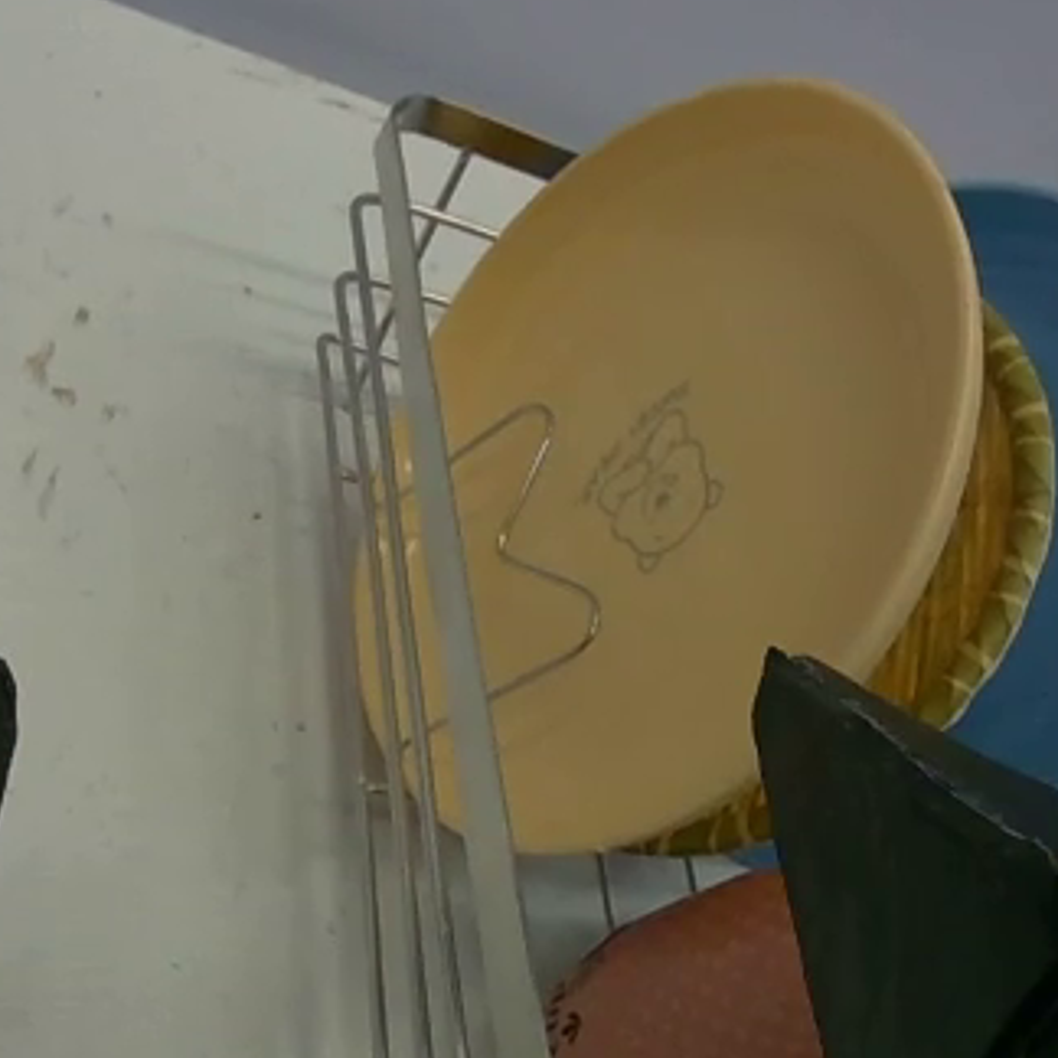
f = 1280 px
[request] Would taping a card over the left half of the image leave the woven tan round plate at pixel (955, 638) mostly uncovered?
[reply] Yes
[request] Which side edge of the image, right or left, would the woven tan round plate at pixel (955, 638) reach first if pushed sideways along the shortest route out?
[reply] Right
